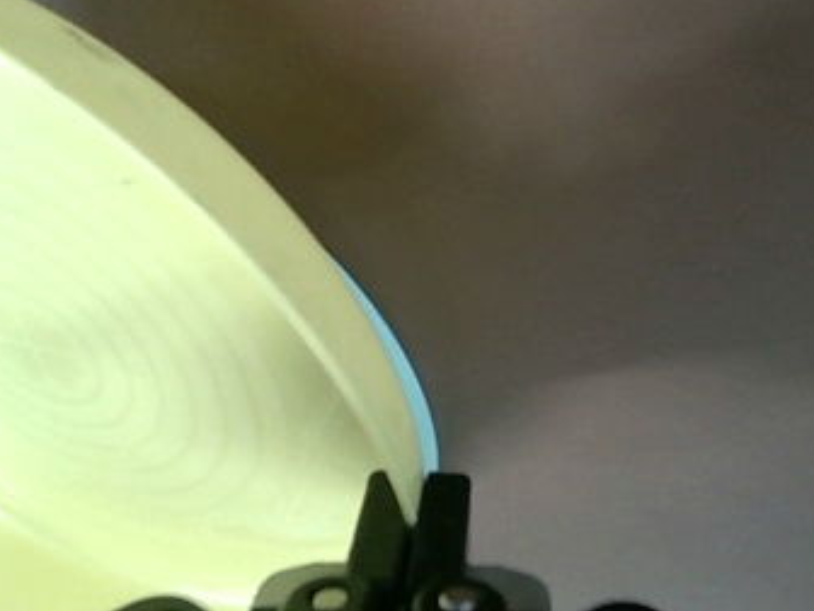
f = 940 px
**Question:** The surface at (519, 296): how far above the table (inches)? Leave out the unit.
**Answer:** 0.0

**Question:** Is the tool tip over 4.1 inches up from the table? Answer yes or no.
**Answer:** no

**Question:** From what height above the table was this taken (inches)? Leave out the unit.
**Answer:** 5.7

